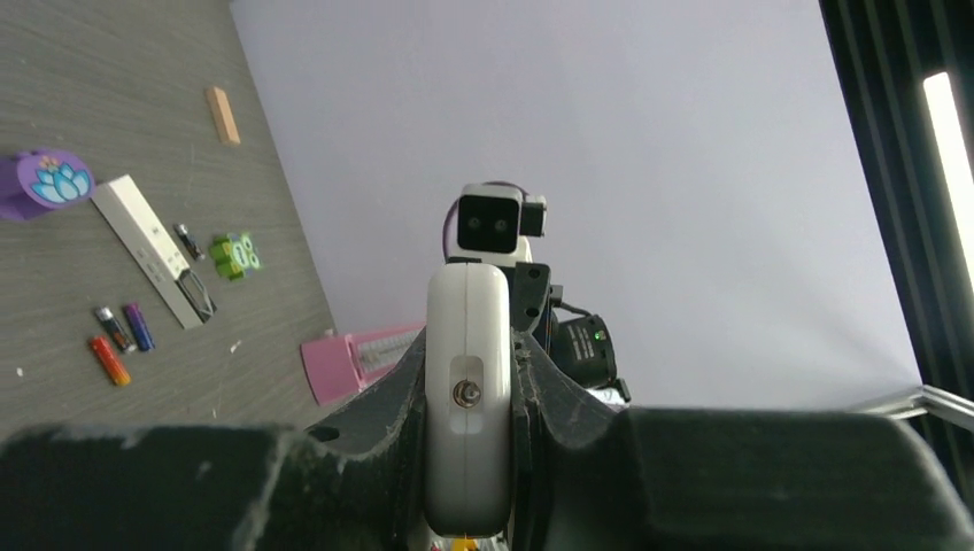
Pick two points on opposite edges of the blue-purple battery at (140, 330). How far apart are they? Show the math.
Actual size ≈ 4.3 cm
Edges: (129, 304), (148, 350)
Apparent size = √((148 − 129)² + (350 − 304)²) = 50 px
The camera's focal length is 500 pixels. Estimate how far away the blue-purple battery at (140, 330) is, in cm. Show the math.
Depth = focal length × actual size ÷ apparent size = 500 × 4.3 ÷ 50 = 43.0 cm
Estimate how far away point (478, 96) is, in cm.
84.5
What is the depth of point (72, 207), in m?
0.409
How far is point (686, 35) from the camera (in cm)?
81.9
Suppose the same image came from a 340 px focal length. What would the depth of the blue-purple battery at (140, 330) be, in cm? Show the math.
Depth = focal length × actual size ÷ apparent size = 340 × 4.3 ÷ 50 = 29.2 cm
